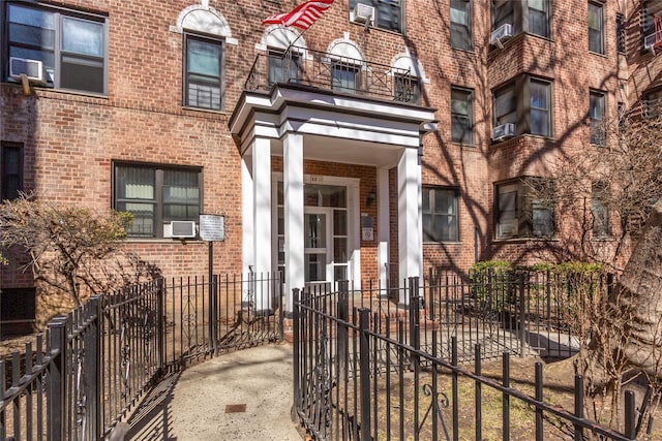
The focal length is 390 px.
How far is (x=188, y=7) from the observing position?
8.98m

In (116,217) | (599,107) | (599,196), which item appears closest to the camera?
(116,217)

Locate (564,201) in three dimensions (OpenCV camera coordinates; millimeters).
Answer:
(5836, -466, 9688)

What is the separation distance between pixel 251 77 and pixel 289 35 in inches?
65.0

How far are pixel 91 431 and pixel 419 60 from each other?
37.9 ft

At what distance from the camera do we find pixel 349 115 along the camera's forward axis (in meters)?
8.23

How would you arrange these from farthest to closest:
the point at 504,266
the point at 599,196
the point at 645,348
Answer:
the point at 504,266 → the point at 599,196 → the point at 645,348

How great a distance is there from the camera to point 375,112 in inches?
325

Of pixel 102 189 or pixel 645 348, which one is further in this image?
pixel 102 189

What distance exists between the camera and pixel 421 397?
452cm

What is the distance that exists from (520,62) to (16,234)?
1261 centimetres

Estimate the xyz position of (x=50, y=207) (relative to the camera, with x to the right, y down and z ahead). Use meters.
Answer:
(-4.91, -0.23, 6.77)

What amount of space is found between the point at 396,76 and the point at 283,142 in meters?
4.26

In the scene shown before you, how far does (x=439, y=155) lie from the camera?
1152 centimetres

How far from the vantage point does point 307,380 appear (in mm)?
3814

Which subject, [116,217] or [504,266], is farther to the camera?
[504,266]

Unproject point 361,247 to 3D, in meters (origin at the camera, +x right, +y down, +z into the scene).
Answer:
(0.85, 0.75, 10.73)

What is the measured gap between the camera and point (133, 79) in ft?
27.9

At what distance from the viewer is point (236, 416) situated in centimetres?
410

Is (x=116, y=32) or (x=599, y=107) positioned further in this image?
(x=599, y=107)

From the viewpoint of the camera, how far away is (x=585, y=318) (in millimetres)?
3902

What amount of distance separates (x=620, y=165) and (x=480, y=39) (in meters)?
6.51

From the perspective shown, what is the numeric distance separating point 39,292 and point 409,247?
7625 millimetres
